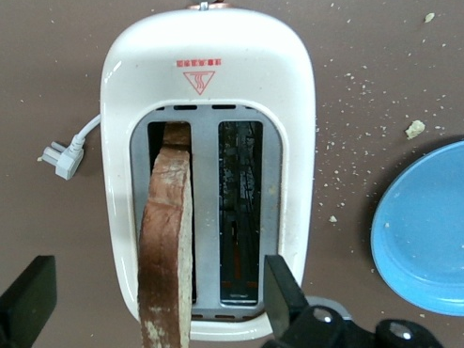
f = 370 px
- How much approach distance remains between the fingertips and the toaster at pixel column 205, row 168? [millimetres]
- 58 mm
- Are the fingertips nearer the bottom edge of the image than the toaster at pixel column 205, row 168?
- yes
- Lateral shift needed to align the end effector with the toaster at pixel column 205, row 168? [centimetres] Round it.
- 2 cm right
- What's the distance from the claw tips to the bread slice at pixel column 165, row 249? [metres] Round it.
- 0.01 m
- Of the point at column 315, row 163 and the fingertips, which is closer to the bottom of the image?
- the fingertips
